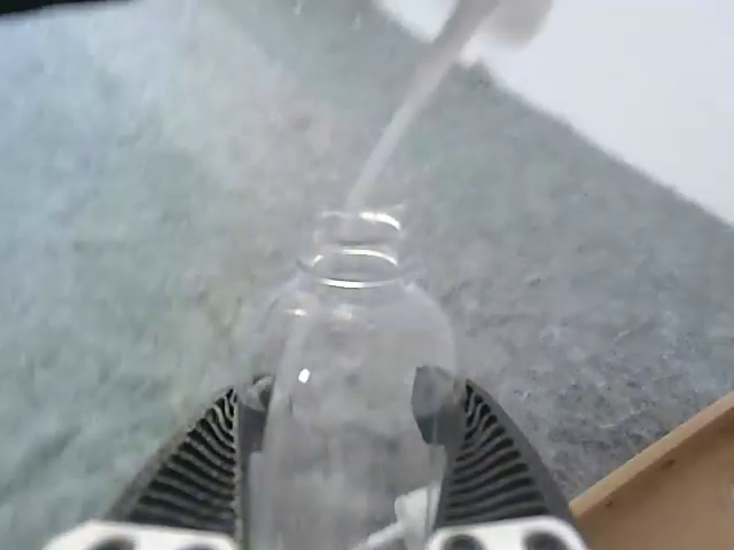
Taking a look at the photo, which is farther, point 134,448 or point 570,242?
point 570,242

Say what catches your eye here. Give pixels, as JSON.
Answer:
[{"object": "clear bottle", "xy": [351, 332]}]

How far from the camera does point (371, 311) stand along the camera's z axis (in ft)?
0.79

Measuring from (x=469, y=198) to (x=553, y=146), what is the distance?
0.11 metres

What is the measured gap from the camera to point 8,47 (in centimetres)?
37.5

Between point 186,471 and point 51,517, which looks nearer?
point 186,471

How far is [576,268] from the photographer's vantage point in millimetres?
316

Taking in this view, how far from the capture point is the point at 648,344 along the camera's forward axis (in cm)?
28.9

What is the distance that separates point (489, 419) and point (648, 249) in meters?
0.28

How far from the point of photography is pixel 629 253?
13.07 inches

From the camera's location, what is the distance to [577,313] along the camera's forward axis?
295mm

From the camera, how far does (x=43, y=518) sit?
0.20 m

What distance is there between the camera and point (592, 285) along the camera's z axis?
0.31 m

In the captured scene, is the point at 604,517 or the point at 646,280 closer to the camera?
the point at 604,517

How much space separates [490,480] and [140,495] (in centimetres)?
5.8

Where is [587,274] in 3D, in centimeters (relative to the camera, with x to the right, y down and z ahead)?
(12.8, -0.1, 31.5)

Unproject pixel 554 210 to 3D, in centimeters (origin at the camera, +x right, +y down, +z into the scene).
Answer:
(11.8, -4.4, 34.6)
